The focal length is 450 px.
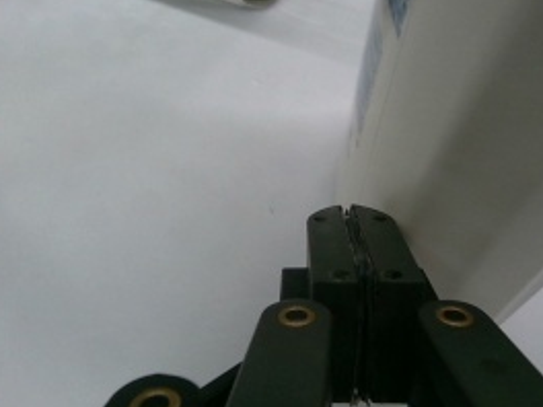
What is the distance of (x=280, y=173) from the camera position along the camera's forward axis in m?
0.169

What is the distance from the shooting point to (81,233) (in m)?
0.157

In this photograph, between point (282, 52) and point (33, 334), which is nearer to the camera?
point (33, 334)

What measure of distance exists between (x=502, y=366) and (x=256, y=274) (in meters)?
0.097

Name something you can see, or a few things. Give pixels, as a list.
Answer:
- blue pump [531, 116]

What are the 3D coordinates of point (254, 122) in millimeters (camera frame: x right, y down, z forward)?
(-7, -33, 184)

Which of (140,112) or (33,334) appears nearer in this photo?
(33,334)

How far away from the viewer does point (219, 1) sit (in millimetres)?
229

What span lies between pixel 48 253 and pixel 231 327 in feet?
0.218

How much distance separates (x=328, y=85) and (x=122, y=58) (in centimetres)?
9.2

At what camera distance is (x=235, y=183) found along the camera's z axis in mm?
167

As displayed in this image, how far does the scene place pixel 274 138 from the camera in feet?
0.588

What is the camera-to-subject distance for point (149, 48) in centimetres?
21.0

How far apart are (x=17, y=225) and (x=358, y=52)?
15.7 centimetres

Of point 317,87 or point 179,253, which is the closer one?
point 179,253

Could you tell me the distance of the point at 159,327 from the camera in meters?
0.138

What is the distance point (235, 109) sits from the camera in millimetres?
188

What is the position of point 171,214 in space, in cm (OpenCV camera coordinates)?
(-3.5, 0.4, 16.0)
